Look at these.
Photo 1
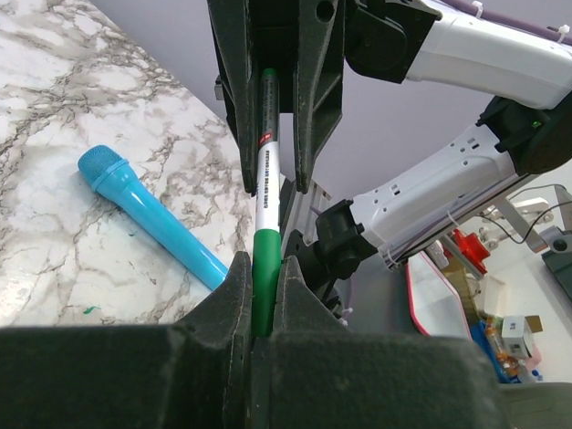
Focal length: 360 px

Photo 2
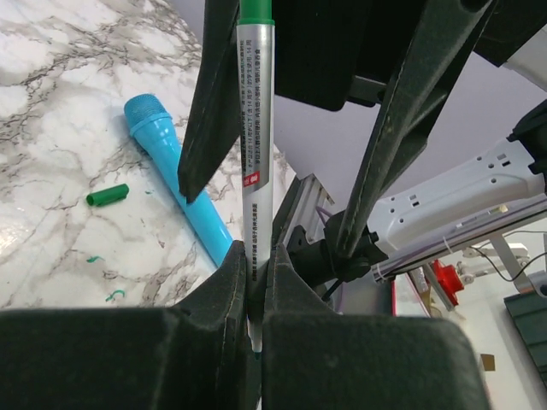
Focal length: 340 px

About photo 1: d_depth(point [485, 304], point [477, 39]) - 218.8 cm
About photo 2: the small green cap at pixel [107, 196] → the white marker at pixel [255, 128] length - 26.1 cm
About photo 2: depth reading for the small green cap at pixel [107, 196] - 31.1 cm
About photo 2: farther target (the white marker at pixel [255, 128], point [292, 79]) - point [292, 79]
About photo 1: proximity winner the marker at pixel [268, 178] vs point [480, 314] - the marker at pixel [268, 178]
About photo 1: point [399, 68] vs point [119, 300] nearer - point [399, 68]
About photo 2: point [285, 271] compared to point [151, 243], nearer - point [285, 271]
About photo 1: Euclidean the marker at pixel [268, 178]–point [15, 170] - 33.5 cm
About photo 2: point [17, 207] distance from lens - 25.3 cm
